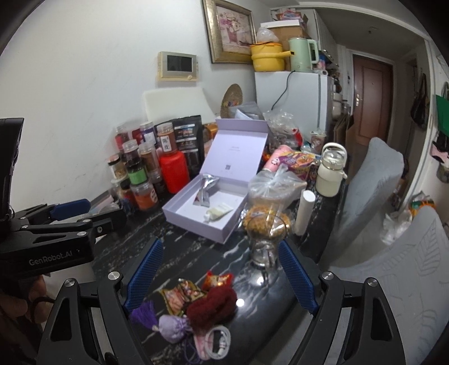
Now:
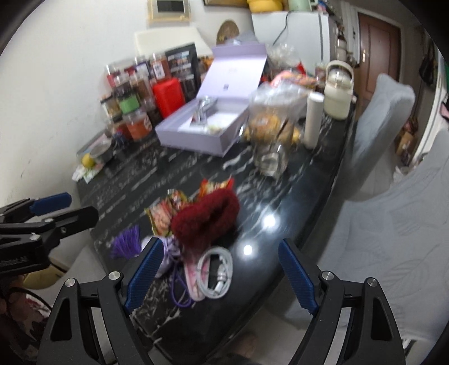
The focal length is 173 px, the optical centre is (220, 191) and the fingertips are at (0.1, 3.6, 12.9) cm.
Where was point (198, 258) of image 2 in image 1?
[205, 332]
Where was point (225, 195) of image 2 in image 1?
[227, 294]
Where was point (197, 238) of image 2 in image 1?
[207, 323]
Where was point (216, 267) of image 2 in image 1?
[218, 338]
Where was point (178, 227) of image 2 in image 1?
[193, 317]
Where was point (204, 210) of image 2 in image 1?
[212, 307]
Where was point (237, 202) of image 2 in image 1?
[235, 294]
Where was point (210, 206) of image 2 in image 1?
[216, 303]
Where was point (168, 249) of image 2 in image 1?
[183, 326]
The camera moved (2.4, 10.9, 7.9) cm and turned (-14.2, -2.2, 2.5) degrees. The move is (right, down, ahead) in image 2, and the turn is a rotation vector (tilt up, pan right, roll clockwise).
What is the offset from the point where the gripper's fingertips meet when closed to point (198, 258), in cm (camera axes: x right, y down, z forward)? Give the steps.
Match in image 1: (205, 332)
Lens distortion: too large to triangulate
Depth ~ 24.0 cm
Right of the camera ~ -3.2 cm
Down from the camera ~ 9.7 cm
From the fingertips = (right, down, depth) - fingertips = (-3.2, 9.7, 24.0) - (0.1, 3.6, 12.9) = (-3.3, 6.1, 11.1) cm
Is that point where the fingertips would close? no
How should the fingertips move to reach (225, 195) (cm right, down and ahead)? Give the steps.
Match in image 1: (227, 294)
Lens distortion: too large to triangulate
Depth ~ 23.9 cm
Right of the camera = (x - centre x) * depth / focal length = (225 - 220) * 23.9 / 173 = 0.7 cm
Down from the camera = (y - centre y) * depth / focal length = (195 - 191) * 23.9 / 173 = 0.6 cm
From the fingertips = (right, down, depth) - fingertips = (0.7, 0.6, 23.9) - (0.1, 3.6, 12.9) = (0.6, -3.0, 11.0) cm
Is that point where the fingertips would close? no
